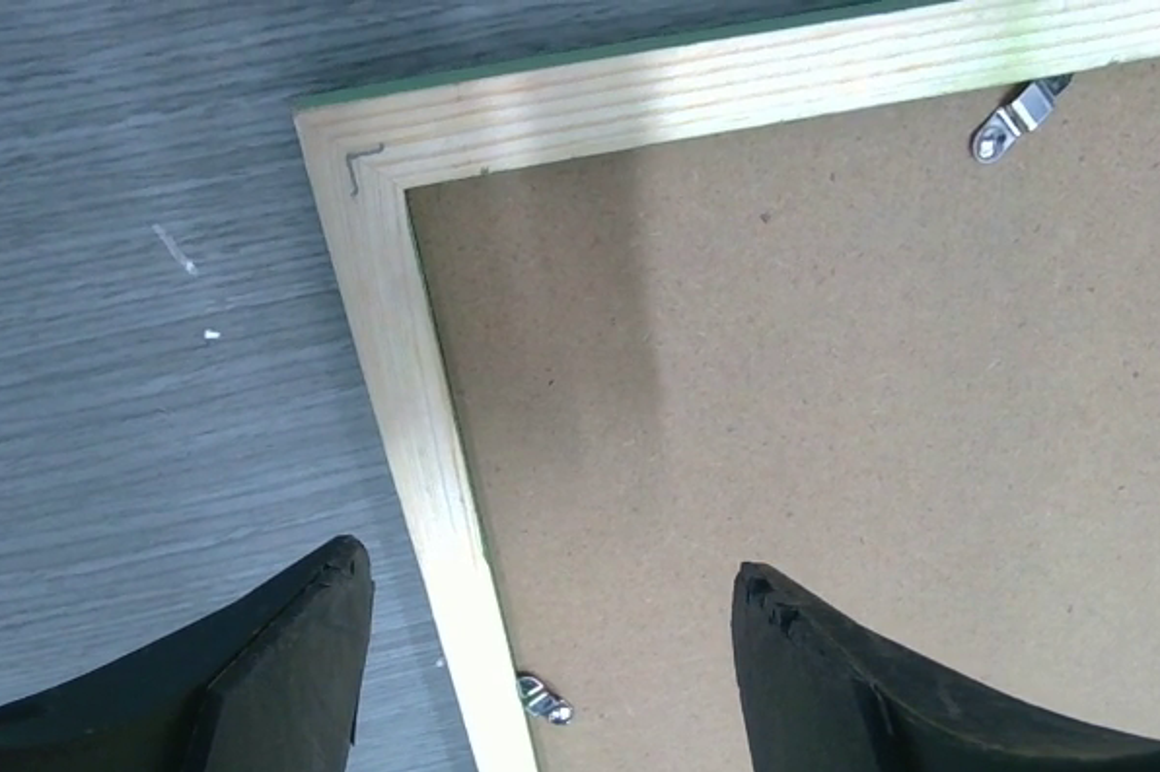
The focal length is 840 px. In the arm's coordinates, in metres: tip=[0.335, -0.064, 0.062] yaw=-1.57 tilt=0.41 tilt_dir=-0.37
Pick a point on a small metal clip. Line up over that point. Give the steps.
Small metal clip: at (1026, 111)
Where the gripper would land: (520, 447)
Error right in the picture ≈ 0.103 m
Error up in the picture ≈ 0.071 m
Picture right, in the arm's axes = (cos(yaw), sin(yaw)) = (cos(-1.57), sin(-1.57)) = (0.001, -1.000)
Picture up, in the arm's axes = (-sin(yaw), cos(yaw)) = (1.000, 0.001)
Move = error right × picture right + error up × picture up = 0.103 × (0.001, -1.000) + 0.071 × (1.000, 0.001) = (0.071, -0.103) m
New position = tip + move = (0.335, -0.064) + (0.071, -0.103) = (0.406, -0.167) m
Length of the move = √(0.071² + (-0.103)²) = 0.125 m
Lined up before the move (within 0.02 m)? 0.125 ≥ 0.02, so no
